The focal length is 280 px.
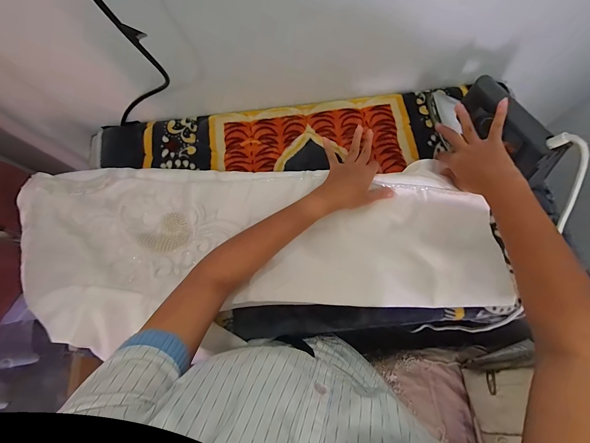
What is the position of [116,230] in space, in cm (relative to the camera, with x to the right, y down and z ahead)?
(-27.8, 1.3, 43.8)

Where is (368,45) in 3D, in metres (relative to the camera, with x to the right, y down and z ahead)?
(0.118, -0.282, 0.450)

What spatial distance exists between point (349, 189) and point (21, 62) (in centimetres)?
47.2

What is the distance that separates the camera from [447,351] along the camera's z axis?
31.95 inches

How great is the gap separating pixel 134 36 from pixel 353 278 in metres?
0.40

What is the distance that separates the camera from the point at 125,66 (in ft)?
1.63

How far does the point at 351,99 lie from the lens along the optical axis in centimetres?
53.1

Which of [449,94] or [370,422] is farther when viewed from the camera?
[449,94]

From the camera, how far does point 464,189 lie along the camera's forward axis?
0.41 metres

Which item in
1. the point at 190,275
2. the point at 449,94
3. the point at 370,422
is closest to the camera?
the point at 370,422

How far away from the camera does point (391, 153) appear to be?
488 mm

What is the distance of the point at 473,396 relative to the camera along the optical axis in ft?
2.25

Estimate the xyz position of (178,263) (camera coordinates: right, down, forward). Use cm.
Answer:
(-17.9, 6.5, 43.3)

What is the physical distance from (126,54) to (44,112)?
16.2 cm

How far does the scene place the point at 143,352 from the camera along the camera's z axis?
0.819 feet

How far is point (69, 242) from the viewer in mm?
418

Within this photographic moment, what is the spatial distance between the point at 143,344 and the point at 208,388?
79mm

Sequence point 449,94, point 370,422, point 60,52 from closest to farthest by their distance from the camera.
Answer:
point 370,422 < point 60,52 < point 449,94

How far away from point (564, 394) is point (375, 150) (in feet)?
1.26

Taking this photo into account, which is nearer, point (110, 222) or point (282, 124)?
point (110, 222)

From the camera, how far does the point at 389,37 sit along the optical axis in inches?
17.51

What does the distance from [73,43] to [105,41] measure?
4.8cm

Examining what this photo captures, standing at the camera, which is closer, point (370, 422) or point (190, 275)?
point (370, 422)
